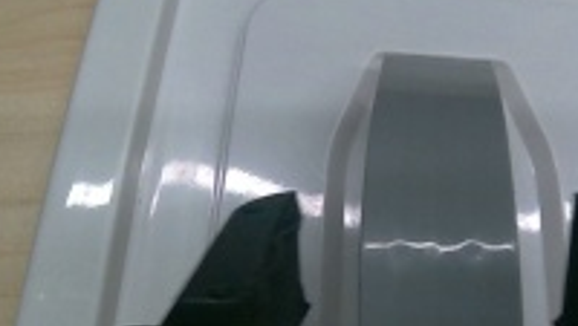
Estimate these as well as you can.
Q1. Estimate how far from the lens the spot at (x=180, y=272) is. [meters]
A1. Roughly 0.143 meters from the viewpoint.

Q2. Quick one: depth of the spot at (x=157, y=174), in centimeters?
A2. Depth: 15.3 centimeters.

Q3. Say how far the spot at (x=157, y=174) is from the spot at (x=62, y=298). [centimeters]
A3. Somewhere around 3.5 centimeters.

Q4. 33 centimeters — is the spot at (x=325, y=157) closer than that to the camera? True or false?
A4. True.

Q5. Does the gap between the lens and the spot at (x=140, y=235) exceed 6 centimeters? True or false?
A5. True.

